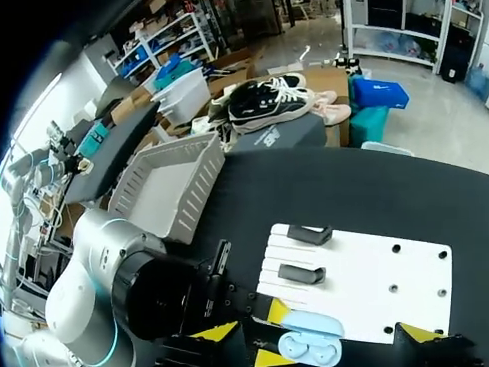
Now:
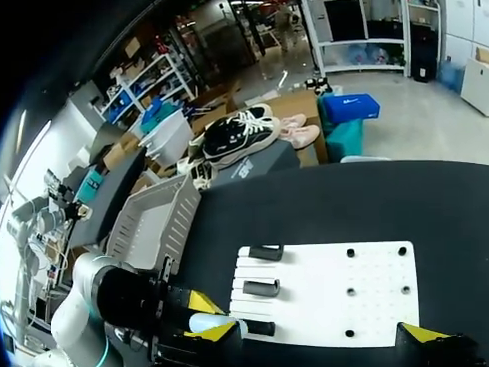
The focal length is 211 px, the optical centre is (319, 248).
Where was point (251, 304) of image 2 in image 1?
[284, 289]
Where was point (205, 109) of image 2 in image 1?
[224, 71]
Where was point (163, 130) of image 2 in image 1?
[178, 87]
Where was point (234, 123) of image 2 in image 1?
[266, 88]
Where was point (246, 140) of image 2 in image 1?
[277, 107]
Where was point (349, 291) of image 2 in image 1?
[392, 287]
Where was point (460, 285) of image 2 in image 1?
[485, 295]
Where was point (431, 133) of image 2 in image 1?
[451, 134]
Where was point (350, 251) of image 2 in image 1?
[396, 247]
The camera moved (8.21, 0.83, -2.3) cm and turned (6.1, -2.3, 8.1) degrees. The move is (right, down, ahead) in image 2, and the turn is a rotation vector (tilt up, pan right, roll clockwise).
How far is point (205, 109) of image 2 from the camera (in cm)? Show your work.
In image 1: (224, 71)
Lens distortion: too large to triangulate
Depth by eye ≈ 185.1 cm
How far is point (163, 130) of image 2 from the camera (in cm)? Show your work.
In image 1: (178, 87)
Lens distortion: too large to triangulate
Depth by eye ≈ 110.0 cm
